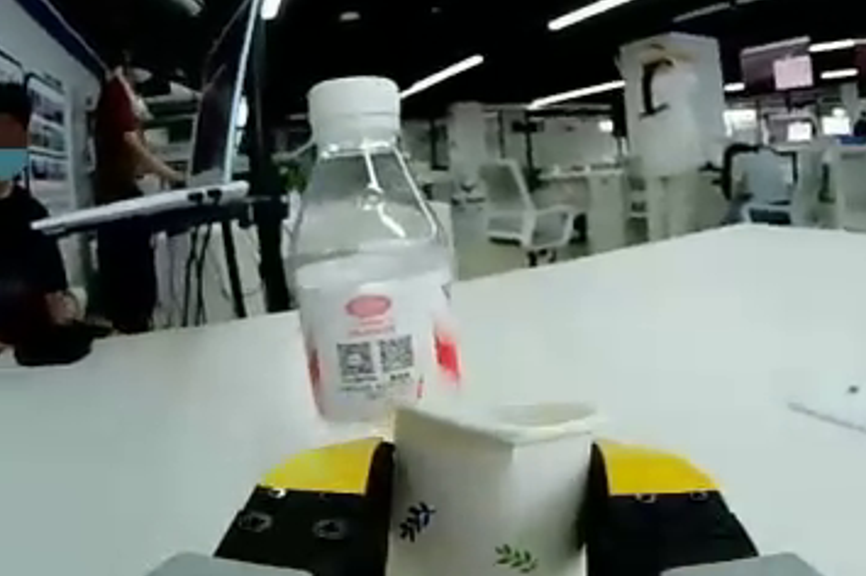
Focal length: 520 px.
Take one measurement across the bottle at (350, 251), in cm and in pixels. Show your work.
Real size ≈ 5.2 cm
Edges: (290, 263), (439, 234)
Apparent size = √((439 - 290)² + (263 - 234)²) = 152 px
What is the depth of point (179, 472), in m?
0.218
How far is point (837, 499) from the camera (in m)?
0.154
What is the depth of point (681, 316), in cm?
43.0
